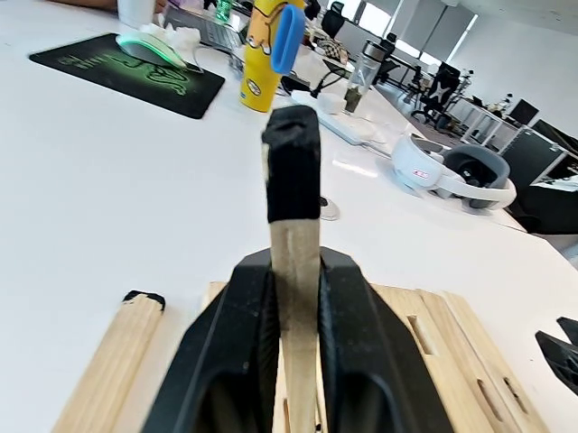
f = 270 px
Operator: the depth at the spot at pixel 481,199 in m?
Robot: 0.602m
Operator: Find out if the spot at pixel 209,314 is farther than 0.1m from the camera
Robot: no
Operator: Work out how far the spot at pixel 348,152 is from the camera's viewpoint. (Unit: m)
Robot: 0.604m
